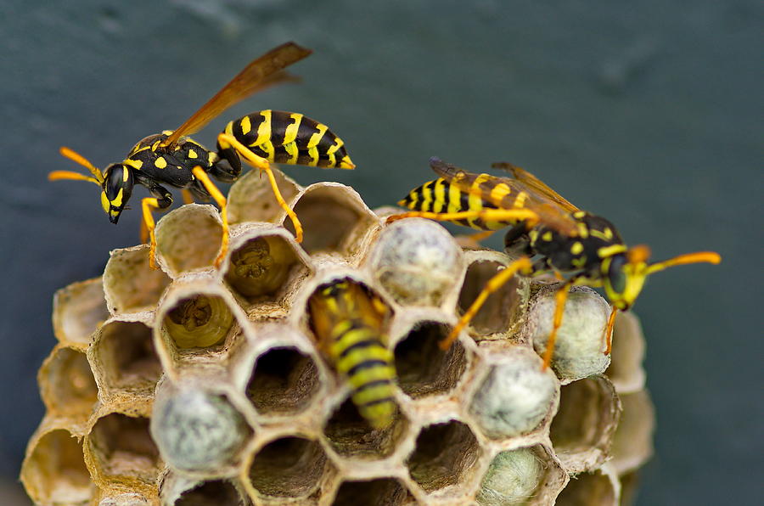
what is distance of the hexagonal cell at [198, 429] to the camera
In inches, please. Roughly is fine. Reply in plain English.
The hexagonal cell at [198, 429] is at a depth of 2 inches.
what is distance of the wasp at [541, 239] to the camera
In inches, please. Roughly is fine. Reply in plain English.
The wasp at [541, 239] is at a depth of 2 inches.
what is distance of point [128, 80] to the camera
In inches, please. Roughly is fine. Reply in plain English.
Point [128, 80] is at a depth of 2 inches.
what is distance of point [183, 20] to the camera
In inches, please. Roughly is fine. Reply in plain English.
Point [183, 20] is at a depth of 2 inches.
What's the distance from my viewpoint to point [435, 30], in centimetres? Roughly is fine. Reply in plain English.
The distance from the camera to point [435, 30] is 6 centimetres.
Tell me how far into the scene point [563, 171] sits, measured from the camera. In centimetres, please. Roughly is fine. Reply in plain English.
The range from the camera to point [563, 171] is 6 centimetres.
